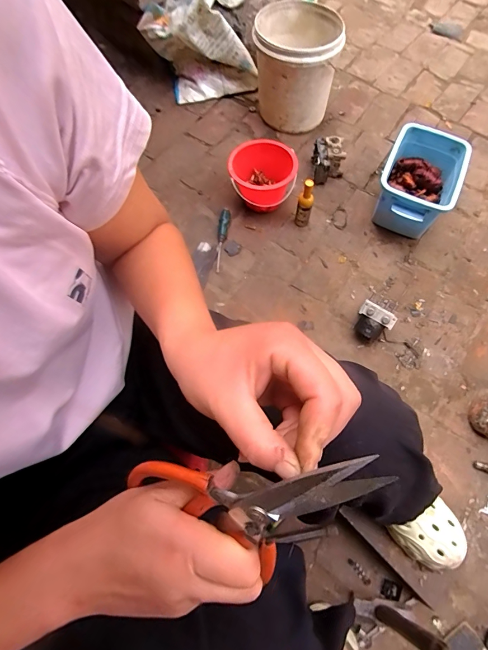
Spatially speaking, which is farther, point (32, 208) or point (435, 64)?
point (435, 64)

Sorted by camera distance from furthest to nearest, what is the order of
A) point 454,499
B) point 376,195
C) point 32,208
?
point 376,195 > point 454,499 > point 32,208

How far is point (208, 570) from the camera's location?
0.677 feet

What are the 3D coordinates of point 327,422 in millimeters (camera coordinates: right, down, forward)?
(43, 50, 177)

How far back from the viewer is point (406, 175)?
0.99 metres

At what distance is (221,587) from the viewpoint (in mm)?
210

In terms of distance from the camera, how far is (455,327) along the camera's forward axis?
0.87 metres

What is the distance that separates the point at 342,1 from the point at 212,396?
2083 millimetres

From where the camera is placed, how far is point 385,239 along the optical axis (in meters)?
1.00

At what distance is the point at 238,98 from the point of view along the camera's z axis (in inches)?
49.06

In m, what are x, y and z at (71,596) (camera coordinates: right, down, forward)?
(-0.103, 0.165, 0.224)

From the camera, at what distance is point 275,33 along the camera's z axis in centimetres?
106.4

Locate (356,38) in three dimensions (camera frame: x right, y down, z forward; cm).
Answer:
(46.6, -117.7, 140.3)

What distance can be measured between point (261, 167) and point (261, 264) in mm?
302

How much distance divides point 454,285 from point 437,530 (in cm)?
62.2

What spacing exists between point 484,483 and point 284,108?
45.53 inches

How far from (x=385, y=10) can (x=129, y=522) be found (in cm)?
209.0

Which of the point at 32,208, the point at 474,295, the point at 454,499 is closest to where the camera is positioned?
the point at 32,208

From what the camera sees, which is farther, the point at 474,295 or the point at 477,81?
the point at 477,81

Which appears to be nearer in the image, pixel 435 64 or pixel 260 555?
pixel 260 555

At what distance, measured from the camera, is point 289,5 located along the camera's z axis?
1074 millimetres

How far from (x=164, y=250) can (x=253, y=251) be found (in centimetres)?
66.4

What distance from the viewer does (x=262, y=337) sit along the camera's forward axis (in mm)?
199
